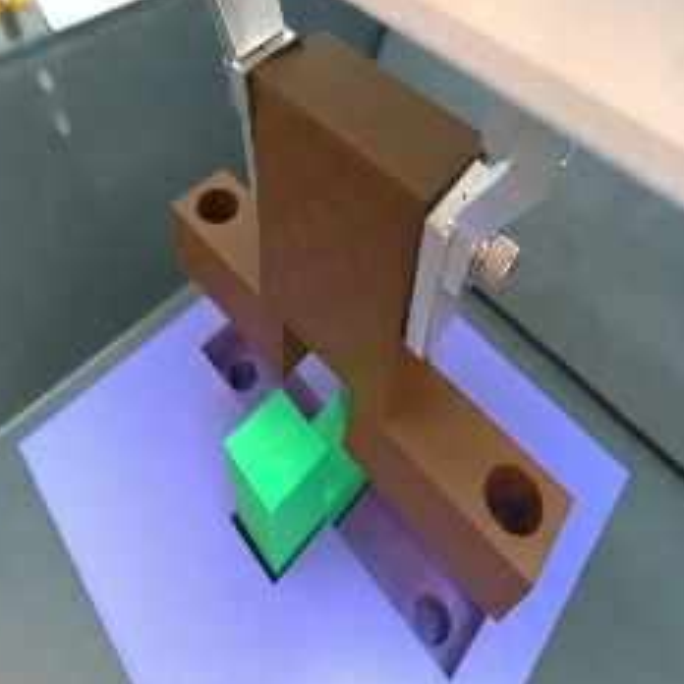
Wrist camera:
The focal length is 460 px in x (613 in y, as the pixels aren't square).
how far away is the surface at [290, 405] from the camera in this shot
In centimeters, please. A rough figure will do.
19 centimeters
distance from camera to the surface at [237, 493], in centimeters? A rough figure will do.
20 centimeters
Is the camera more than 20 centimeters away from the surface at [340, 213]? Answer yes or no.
No
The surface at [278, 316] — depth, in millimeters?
174 millimeters
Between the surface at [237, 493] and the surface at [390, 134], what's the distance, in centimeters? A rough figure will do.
14 centimeters
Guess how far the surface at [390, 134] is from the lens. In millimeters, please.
114 millimeters
